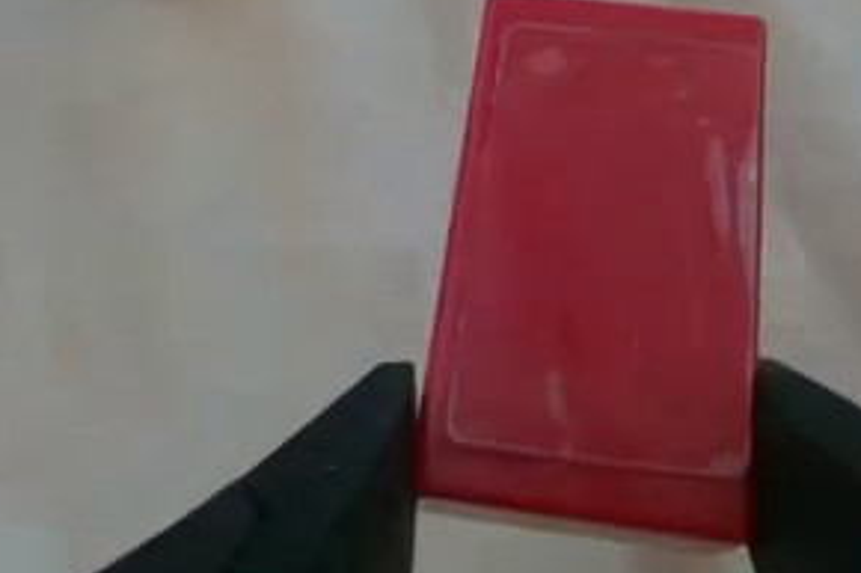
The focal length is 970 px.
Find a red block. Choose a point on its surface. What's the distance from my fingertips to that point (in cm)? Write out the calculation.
Where the fingertips would meet: pixel (568, 395), depth ≈ 11.0 cm
Red block: pixel (595, 322), depth ≈ 10.1 cm
Ahead = object depth − fingertip depth = 10.1 − 11.0 = -0.9 cm
Right of the fingertips ≈ 0.2 cm
Down from the fingertips ≈ -0.9 cm
Straight-line distance = √(ahead² + right² + down²) = √((-0.9)² + 0.2² + (-0.9)²) = 1.3 cm
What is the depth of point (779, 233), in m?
0.178
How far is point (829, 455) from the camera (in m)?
0.081
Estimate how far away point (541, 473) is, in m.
0.096
